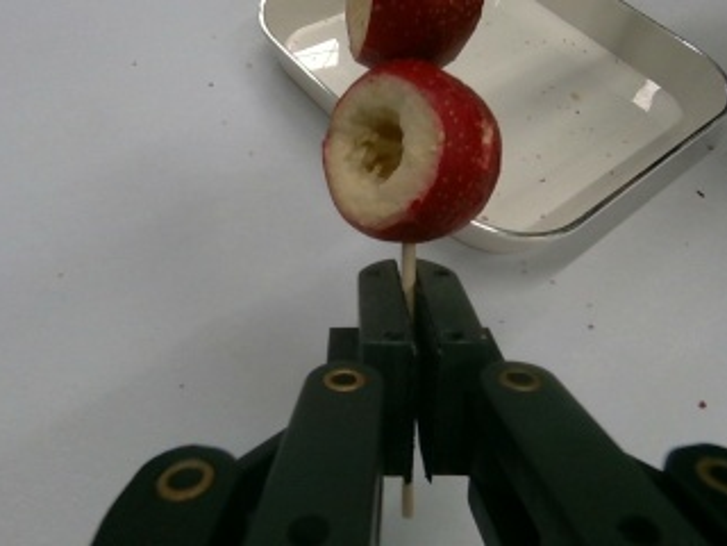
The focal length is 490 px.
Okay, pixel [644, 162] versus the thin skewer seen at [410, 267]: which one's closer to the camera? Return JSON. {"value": "thin skewer seen at [410, 267]"}
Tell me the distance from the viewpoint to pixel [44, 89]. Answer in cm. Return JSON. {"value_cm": 17.9}
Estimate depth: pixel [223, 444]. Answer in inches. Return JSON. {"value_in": 4.8}
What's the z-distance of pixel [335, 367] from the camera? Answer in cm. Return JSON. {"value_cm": 7.4}
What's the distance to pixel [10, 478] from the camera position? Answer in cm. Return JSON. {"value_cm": 11.3}
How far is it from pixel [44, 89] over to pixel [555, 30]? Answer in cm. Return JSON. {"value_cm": 22.0}
